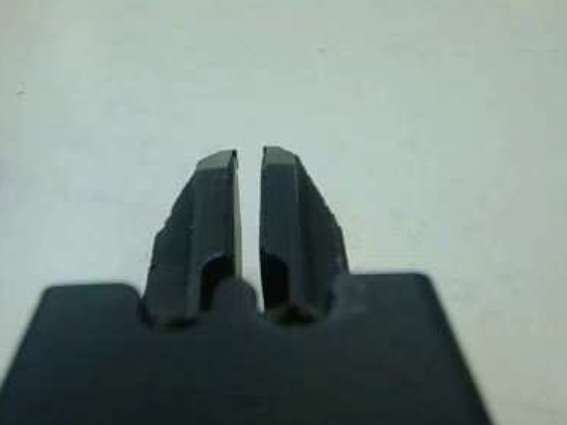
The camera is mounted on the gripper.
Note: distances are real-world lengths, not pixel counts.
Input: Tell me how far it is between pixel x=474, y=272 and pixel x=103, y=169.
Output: I get 12.5 cm.
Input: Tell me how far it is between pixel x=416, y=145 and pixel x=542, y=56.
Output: I get 11.8 cm.
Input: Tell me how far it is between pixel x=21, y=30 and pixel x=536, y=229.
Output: I get 27.8 cm.
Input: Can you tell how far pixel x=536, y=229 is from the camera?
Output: 14.5 cm or so.
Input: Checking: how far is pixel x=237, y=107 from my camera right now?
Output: Pixel x=237, y=107 sits about 19.1 cm away.
